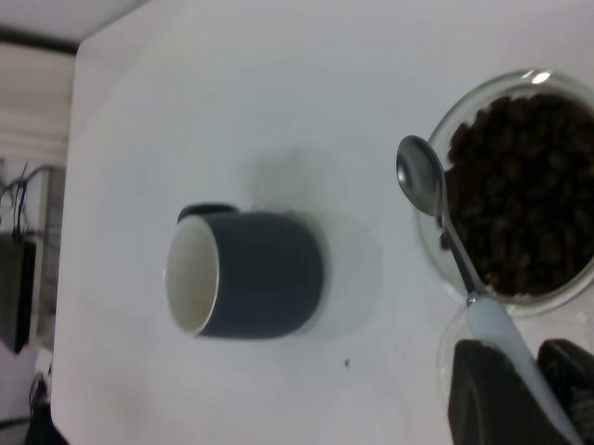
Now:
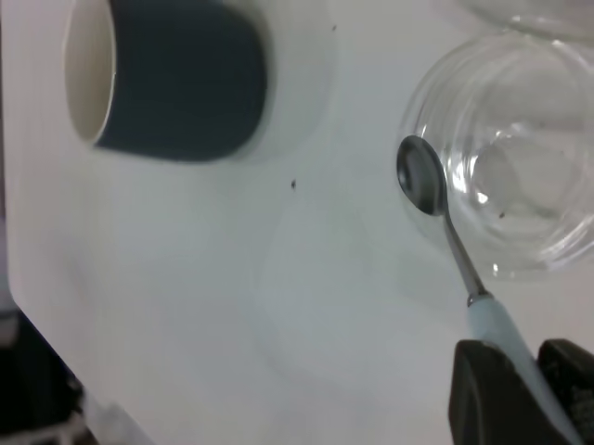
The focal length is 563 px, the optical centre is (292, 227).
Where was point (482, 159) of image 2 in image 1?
hidden
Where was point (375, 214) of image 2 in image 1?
[418, 398]
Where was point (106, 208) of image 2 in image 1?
[164, 352]
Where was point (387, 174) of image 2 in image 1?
[427, 368]
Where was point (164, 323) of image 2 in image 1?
out of view
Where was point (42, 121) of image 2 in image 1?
[103, 266]
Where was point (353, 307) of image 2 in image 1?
out of view
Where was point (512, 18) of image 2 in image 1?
hidden
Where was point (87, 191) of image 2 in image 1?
[146, 334]
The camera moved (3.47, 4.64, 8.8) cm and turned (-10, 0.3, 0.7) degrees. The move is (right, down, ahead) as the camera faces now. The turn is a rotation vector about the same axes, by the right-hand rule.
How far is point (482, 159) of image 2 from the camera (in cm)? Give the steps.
Match in image 1: hidden, so can't triangulate
Estimated depth ≈ 21.6 cm
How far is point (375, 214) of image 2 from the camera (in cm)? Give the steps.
Match in image 1: (418, 398)
Lens distortion: small
With the camera's turn undone = (418, 398) rotated by (10, -0.3, -0.7) degrees = (412, 293)
Disparity in y = 293 - 214 = 79 px
Pixels from centre = 293 - 227 = 66 px
Depth = (focal length × move down - pixels from centre × move ahead) / disparity = (563 × 4.64 - 66 × 8.8) / 79 = (2612.32 - 580.8) / 79 = 2031.52 / 79 = 25.7 cm
